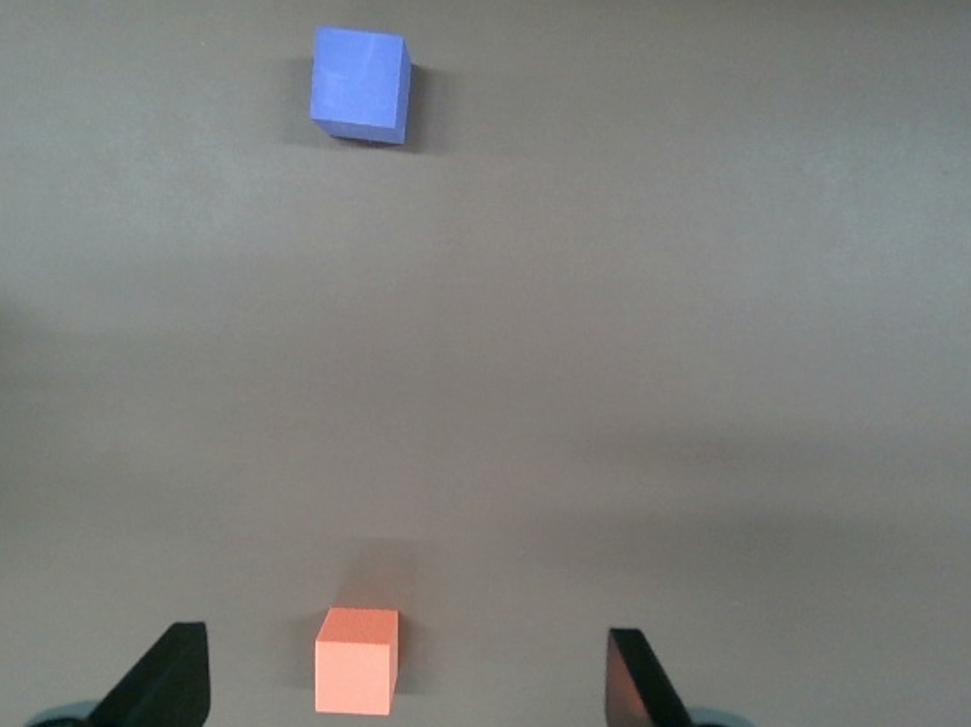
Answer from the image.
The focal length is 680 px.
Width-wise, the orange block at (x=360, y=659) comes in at 6.5cm.
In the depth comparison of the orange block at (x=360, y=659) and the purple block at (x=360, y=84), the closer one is the purple block.
